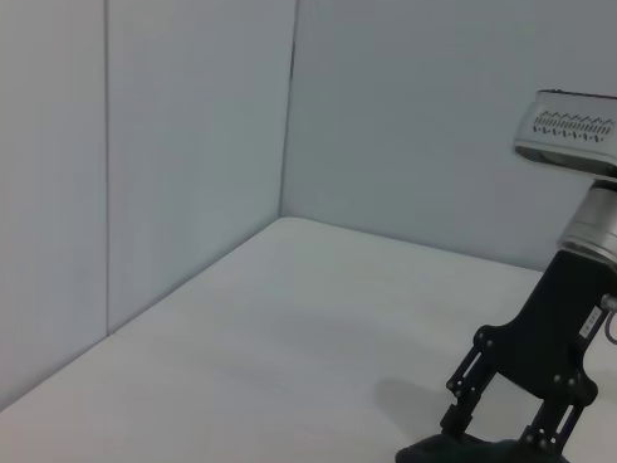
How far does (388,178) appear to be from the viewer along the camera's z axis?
990 millimetres

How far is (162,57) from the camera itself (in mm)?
692

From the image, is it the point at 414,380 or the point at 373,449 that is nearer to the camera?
the point at 373,449

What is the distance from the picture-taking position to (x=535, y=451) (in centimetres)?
52.4

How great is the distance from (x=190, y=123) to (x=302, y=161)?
0.926 feet

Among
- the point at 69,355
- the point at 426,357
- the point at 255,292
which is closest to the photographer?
the point at 69,355

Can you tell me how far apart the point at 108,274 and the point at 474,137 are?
479 mm

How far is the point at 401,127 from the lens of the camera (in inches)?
37.92

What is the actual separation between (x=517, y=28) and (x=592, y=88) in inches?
4.22

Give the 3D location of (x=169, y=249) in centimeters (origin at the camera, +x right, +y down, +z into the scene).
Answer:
(-14.3, 1.9, 78.2)

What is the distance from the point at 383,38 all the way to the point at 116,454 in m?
0.60

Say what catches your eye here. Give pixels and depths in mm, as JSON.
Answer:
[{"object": "table", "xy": [245, 370], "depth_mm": 675}]

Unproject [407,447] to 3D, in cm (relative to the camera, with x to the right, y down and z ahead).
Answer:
(7.2, 15.7, 55.8)

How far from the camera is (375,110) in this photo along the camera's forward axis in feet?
3.17

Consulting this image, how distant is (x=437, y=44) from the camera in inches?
36.03

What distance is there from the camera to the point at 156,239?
2.468ft

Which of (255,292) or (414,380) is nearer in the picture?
(414,380)

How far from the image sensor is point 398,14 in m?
0.92
